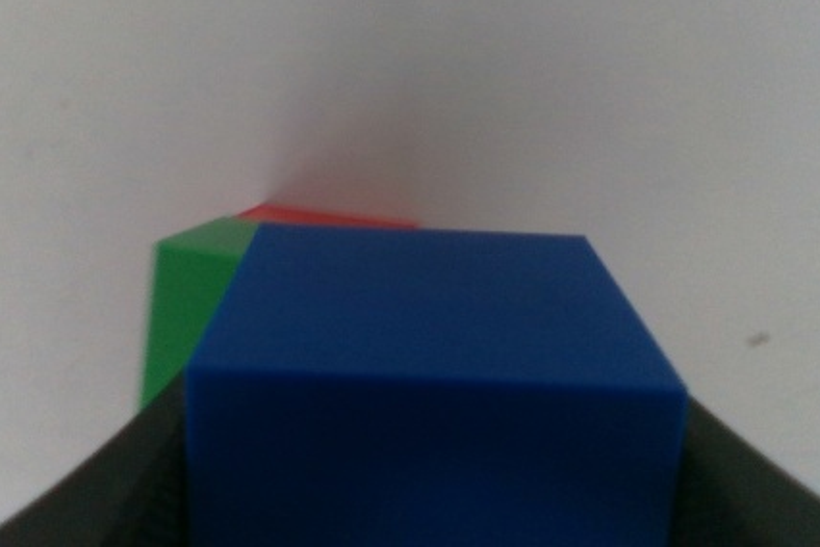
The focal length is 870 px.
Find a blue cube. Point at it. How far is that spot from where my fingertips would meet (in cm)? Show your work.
Where the fingertips would meet: at (416, 431), depth ~ 11.9 cm
Blue cube: at (437, 395), depth ~ 9.8 cm
Ahead = object depth - fingertip depth = 9.8 - 11.9 = -2.1 cm
Right of the fingertips ~ 0.1 cm
Down from the fingertips ~ -0.9 cm
Distance = sqrt(ahead**2 + right**2 + down**2) = sqrt((-2.1)**2 + 0.1**2 + (-0.9)**2) = 2.3 cm
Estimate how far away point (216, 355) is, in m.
0.10
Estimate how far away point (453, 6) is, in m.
0.26
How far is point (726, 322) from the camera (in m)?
0.26
